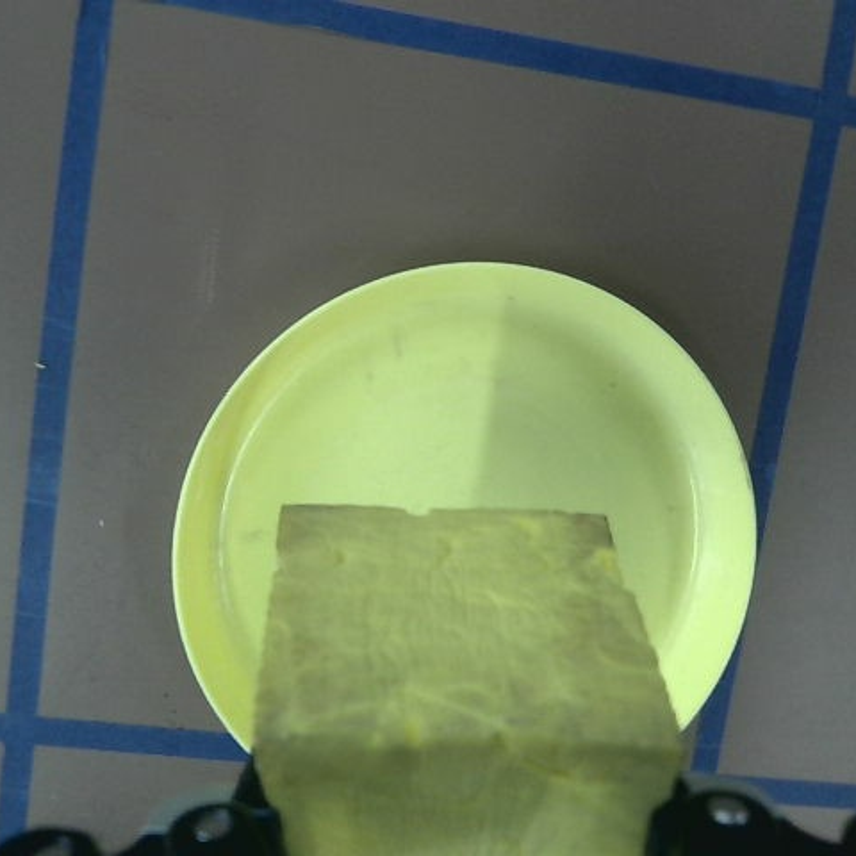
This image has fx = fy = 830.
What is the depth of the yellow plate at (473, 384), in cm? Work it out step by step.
Physical size ≈ 18.3 cm
Opposite edges: (179, 513), (750, 485)
Size in pixels = √((750 − 179)² + (513 − 485)²) = 572 px
Depth = focal length × physical size ÷ size in pixels = 830 × 18.3 ÷ 572 = 26.6 cm
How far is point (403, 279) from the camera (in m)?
0.252
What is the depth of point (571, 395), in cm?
27.0
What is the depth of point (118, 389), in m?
0.260
